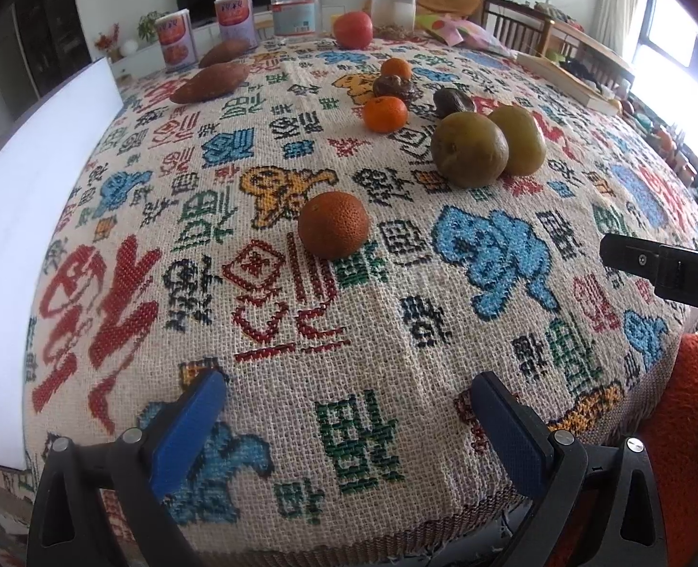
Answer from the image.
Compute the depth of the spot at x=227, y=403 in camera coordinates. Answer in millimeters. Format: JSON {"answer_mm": 105}
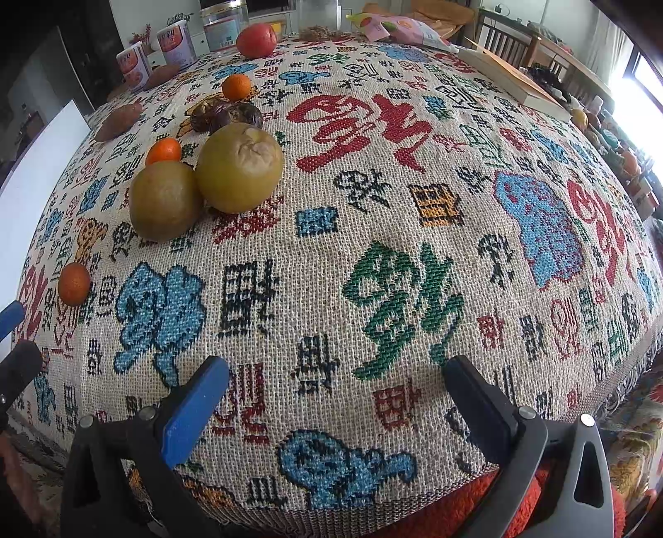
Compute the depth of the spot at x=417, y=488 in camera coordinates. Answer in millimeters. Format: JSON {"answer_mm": 83}
